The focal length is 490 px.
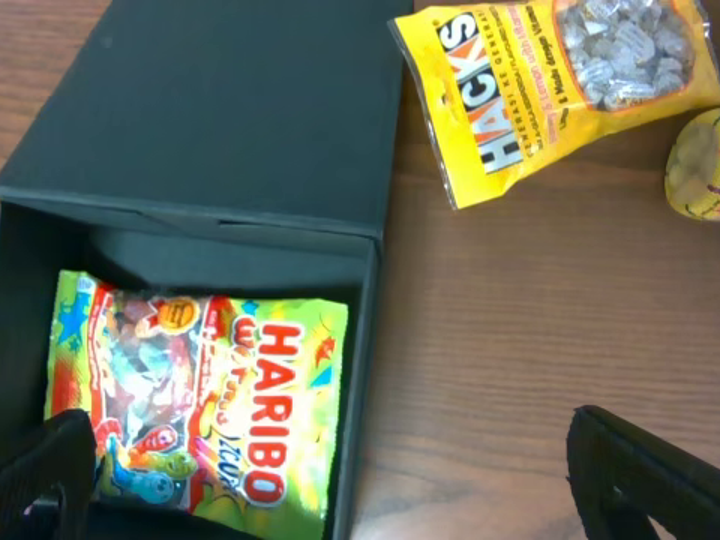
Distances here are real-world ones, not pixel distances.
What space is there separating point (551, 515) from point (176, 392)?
22.7 cm

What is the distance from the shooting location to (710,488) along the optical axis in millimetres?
67

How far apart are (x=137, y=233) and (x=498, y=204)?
0.228 metres

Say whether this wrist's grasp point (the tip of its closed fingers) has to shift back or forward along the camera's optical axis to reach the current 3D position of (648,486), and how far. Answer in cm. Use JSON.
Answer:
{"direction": "back", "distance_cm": 1.9}

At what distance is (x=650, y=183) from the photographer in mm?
295

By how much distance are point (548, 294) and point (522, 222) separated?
0.045 meters

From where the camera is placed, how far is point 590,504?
9.1 cm

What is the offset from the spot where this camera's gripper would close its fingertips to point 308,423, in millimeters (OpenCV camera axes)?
(-22, 52, 179)

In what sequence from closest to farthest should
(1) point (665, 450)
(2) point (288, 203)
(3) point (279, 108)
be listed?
(1) point (665, 450)
(2) point (288, 203)
(3) point (279, 108)

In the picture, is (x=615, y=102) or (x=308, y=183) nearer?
(x=308, y=183)

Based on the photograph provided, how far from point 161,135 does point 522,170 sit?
199mm

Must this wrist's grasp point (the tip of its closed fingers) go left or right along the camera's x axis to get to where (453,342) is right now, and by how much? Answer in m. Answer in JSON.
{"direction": "right", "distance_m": 0.063}

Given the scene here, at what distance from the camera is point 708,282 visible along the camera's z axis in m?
0.289

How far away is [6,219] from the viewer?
23.8cm

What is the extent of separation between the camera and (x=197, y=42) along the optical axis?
292 millimetres

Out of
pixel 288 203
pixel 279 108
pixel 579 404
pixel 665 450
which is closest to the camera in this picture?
pixel 665 450

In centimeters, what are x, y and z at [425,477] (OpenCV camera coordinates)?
(3.8, 12.3, 29.1)

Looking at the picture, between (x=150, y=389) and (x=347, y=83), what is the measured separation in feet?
0.684

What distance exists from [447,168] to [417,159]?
0.027m

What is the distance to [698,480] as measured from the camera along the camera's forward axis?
0.068m

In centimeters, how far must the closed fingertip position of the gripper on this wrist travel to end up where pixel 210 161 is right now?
18.5

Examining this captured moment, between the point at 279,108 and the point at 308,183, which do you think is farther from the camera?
the point at 279,108

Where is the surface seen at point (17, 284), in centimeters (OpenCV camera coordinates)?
(-18.7, 0.8, 25.1)

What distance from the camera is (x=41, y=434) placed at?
0.077 metres

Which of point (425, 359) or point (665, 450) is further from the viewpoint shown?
point (425, 359)

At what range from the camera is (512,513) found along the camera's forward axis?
287 mm

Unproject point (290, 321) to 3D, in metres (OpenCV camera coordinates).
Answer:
(-0.041, 0.030, 0.279)
